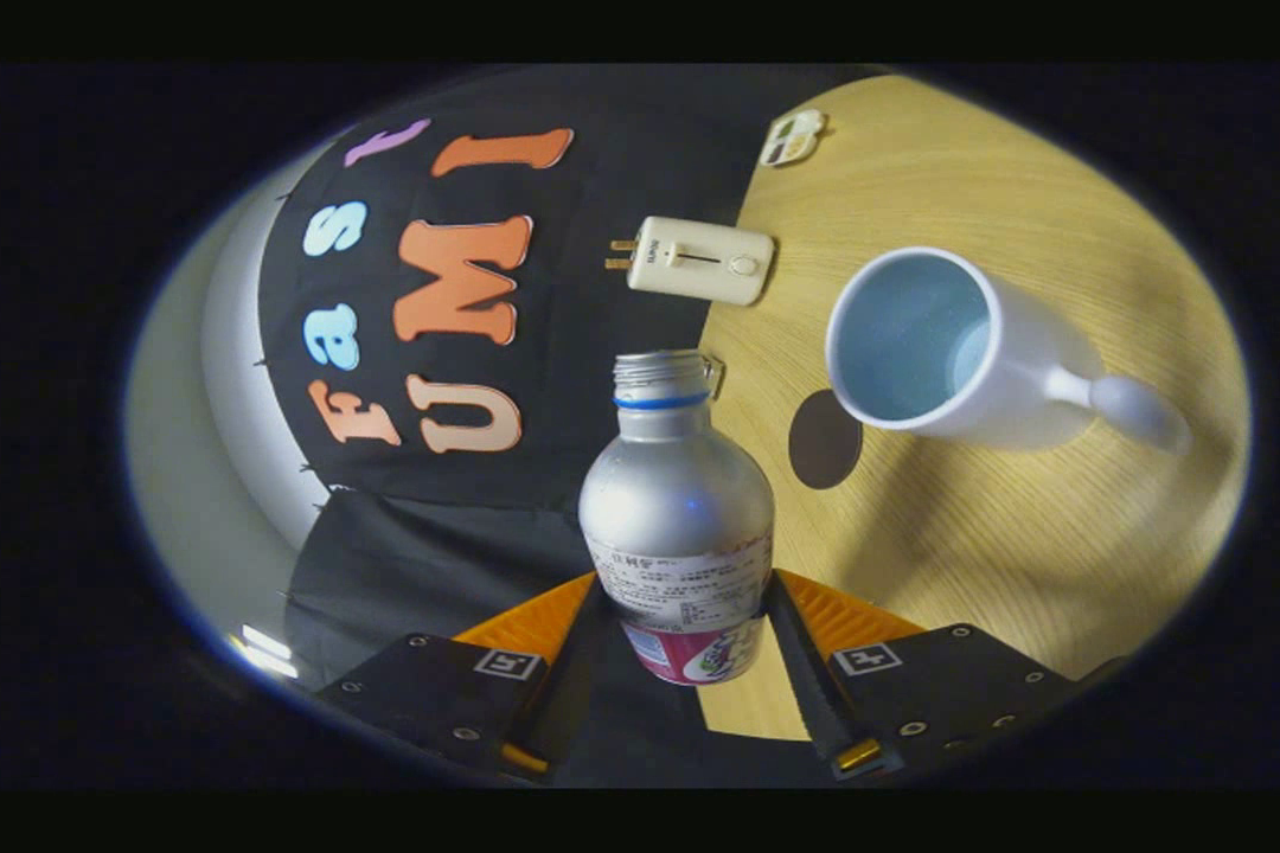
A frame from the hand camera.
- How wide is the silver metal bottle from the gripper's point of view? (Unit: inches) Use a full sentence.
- A gripper closing on the silver metal bottle needs an opening of about 2.2 inches.
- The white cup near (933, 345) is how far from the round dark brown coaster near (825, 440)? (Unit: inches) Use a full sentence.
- The round dark brown coaster and the white cup are 6.4 inches apart.
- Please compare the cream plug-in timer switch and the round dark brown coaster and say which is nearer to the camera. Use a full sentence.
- Of the cream plug-in timer switch and the round dark brown coaster, nearest the camera position is the round dark brown coaster.
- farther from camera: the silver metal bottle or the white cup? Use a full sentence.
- Depth comparison of the silver metal bottle and the white cup: the farther is the white cup.
